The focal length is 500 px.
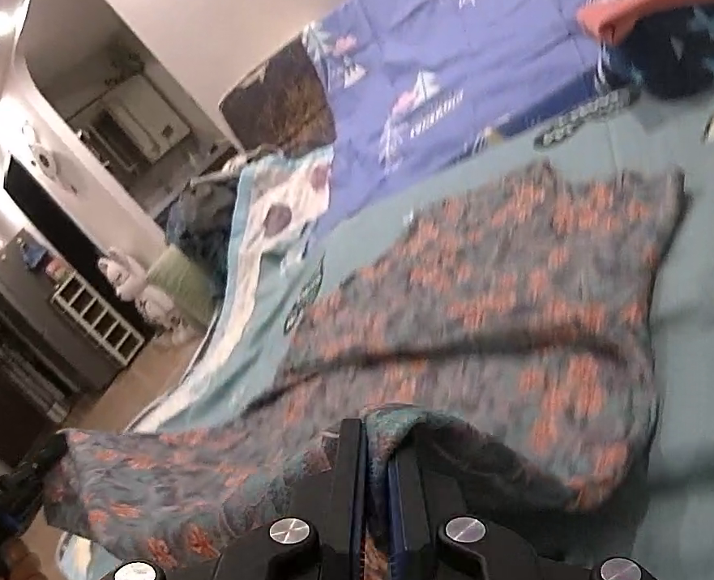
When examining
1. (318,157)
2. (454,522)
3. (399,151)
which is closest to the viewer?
(454,522)

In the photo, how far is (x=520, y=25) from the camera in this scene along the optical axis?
910 mm

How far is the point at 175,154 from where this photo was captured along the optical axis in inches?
152.61

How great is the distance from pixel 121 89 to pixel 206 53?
2.389 meters

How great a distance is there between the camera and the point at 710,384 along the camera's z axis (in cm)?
19.4

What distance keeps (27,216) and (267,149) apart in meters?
3.452

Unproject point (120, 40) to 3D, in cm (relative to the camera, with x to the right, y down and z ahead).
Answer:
(-194.8, -204.9, 340.2)

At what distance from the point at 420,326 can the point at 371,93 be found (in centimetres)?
108.6

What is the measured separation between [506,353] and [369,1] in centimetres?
132.0

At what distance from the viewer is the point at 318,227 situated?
1232 millimetres

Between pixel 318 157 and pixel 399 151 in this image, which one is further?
pixel 318 157

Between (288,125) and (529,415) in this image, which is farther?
(288,125)

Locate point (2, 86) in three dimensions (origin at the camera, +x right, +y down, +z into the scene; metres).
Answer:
(-2.432, -1.403, 2.576)

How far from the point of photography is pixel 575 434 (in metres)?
0.224

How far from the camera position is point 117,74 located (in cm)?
359.0

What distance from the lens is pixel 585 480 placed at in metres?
0.198

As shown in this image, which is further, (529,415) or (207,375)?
(207,375)

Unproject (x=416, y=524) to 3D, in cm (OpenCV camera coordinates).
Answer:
(1.0, 4.1, 8.0)

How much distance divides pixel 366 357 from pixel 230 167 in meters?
1.281

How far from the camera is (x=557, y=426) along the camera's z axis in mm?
236

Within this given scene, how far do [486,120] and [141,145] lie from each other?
3711 mm

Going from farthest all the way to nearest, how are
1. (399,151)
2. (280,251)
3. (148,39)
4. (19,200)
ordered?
(19,200)
(148,39)
(280,251)
(399,151)

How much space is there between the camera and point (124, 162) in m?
3.756
